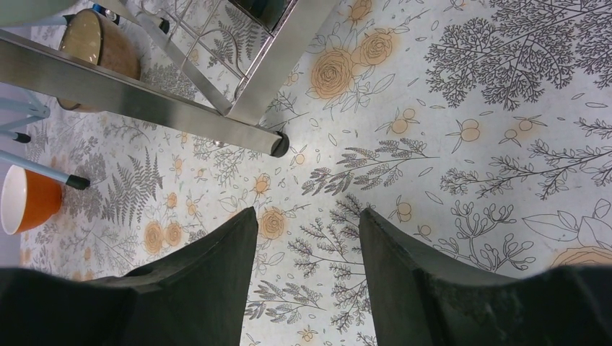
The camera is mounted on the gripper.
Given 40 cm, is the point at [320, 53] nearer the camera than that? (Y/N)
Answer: Y
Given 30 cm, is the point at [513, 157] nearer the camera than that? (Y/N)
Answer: Y
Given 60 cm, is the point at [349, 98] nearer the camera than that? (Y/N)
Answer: Y
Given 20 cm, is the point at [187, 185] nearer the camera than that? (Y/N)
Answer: N
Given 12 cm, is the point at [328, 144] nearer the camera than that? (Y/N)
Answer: N
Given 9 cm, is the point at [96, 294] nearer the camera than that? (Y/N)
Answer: Y
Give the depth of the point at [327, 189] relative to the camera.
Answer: 25.6 cm
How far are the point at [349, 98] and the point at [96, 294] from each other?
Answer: 23.2 cm
